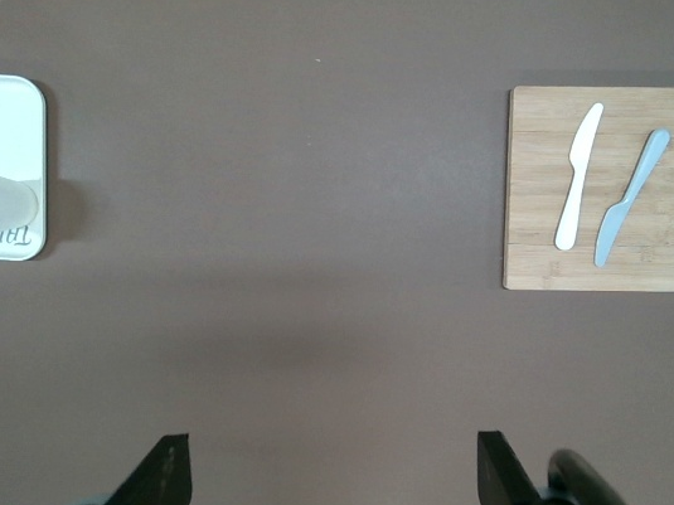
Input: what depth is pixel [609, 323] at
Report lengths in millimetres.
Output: The scene depth at pixel [609, 323] is 580 millimetres.
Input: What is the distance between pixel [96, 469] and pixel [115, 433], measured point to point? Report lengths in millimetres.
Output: Going straight from pixel [96, 469] to pixel [115, 433] covers 56 millimetres.
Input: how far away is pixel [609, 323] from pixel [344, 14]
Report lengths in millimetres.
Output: distance from pixel [344, 14] to pixel [609, 323] is roughly 491 millimetres
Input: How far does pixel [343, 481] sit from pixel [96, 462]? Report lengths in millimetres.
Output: In the real scene, pixel [96, 462] and pixel [343, 481] are separated by 322 millimetres, point to point.
